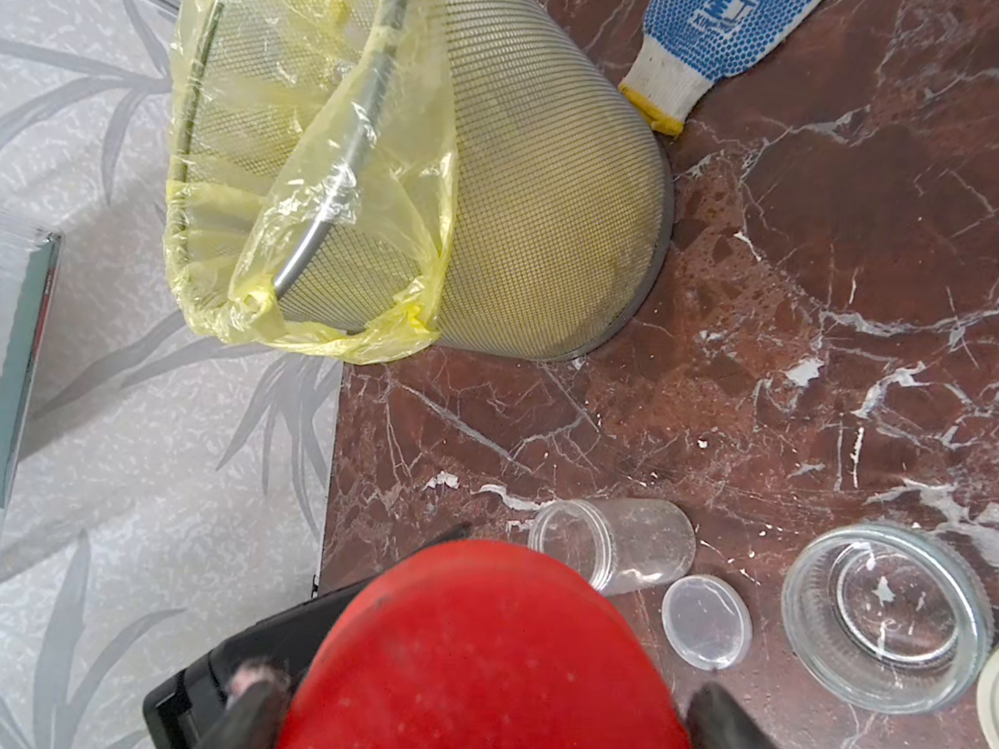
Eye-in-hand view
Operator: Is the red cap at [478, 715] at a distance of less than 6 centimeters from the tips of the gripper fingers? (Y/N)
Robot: Y
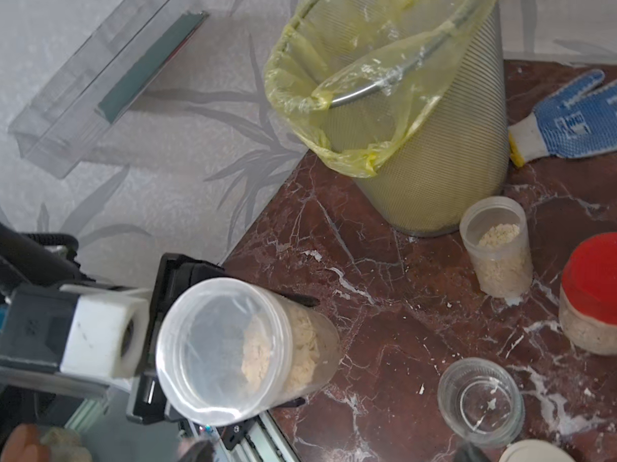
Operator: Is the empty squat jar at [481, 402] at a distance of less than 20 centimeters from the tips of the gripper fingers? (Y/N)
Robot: N
